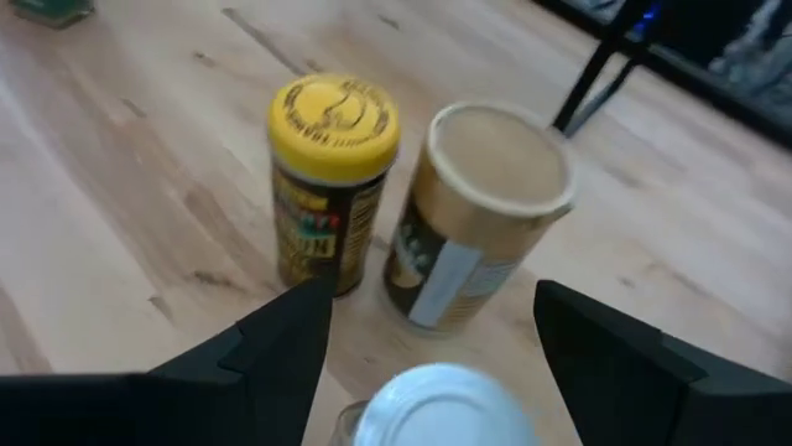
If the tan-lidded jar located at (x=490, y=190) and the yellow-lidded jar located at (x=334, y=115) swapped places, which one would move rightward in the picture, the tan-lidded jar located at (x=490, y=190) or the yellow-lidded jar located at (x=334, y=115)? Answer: the yellow-lidded jar
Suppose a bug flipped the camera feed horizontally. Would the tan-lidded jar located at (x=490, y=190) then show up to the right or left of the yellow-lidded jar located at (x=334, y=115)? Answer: left
